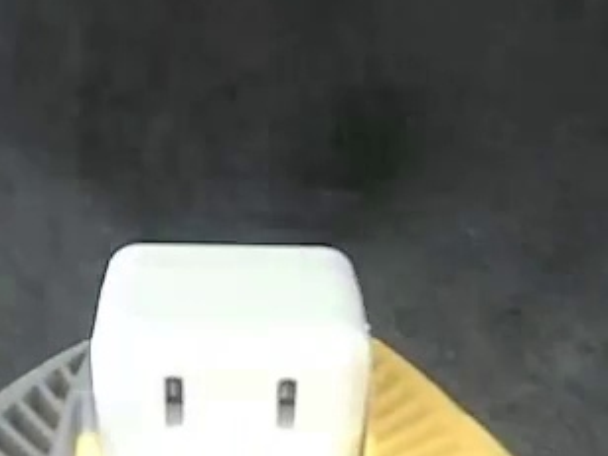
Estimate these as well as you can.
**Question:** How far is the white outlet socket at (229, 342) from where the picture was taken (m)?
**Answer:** 0.107 metres

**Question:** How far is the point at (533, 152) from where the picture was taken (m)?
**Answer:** 0.148 metres

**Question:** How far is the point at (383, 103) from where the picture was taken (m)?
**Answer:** 0.147 metres

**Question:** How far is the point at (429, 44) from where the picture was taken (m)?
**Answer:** 0.143 metres

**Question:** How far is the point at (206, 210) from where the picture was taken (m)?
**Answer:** 0.157 metres

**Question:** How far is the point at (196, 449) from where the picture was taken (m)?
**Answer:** 0.114 metres

